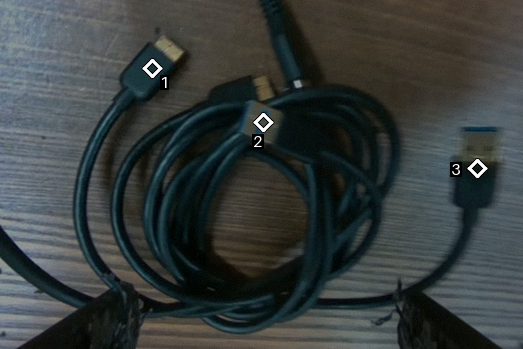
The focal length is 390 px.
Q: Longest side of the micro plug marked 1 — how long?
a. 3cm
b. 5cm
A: a
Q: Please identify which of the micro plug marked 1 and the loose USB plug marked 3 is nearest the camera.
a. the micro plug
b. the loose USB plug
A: a
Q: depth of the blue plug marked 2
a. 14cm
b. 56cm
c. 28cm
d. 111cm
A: a
